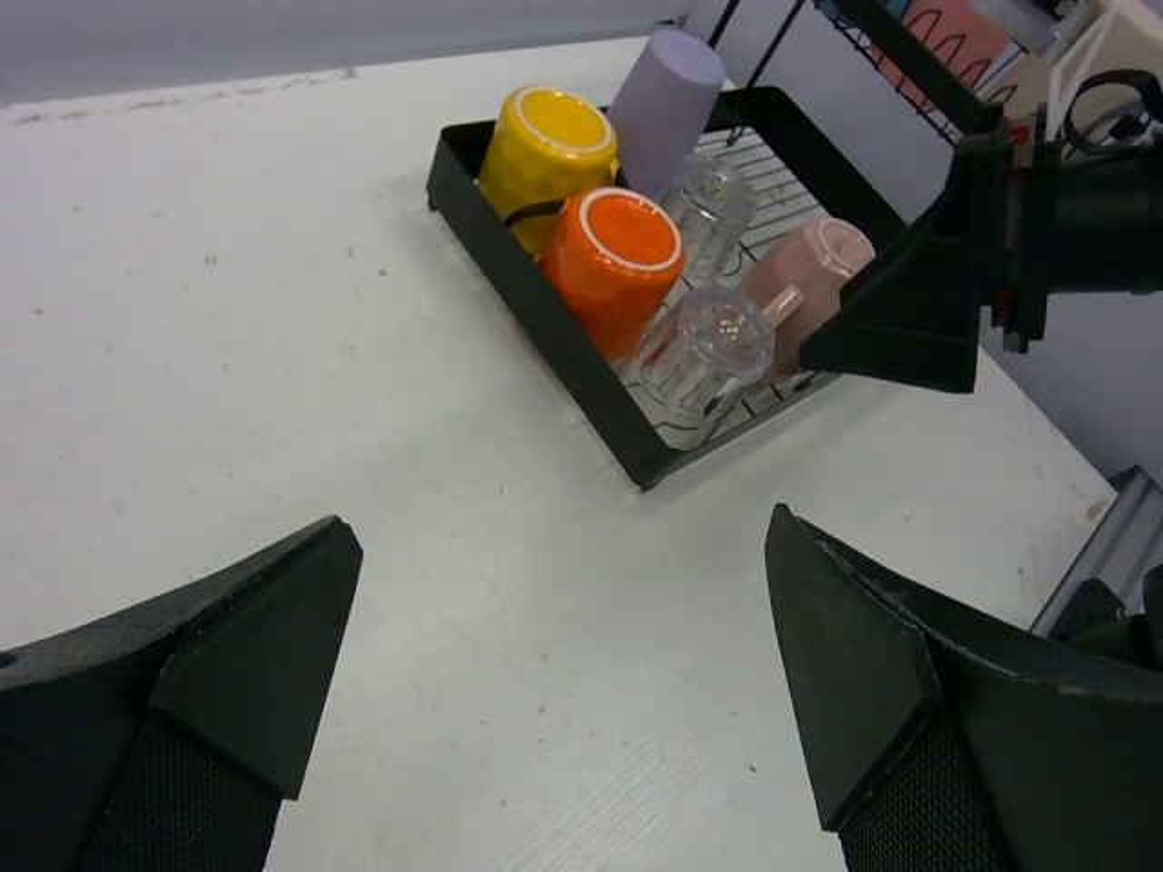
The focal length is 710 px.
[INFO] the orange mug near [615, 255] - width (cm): 8
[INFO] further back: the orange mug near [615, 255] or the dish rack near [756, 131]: dish rack
